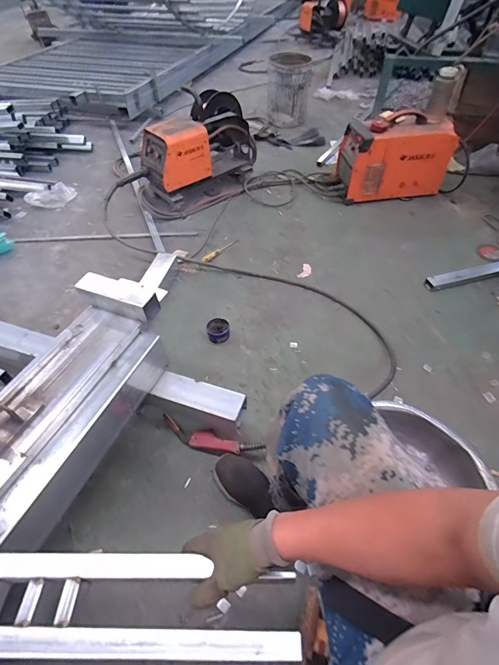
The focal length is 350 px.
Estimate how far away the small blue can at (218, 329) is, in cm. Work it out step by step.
Edge pixels: (218, 317), (218, 344)
Physical size ~ 9.0 cm
Size in pixels = 344 - 317 = 27 px
Depth = focal length * physical size / size in pixels = 350 * 9.0 / 27 = 116.7 cm
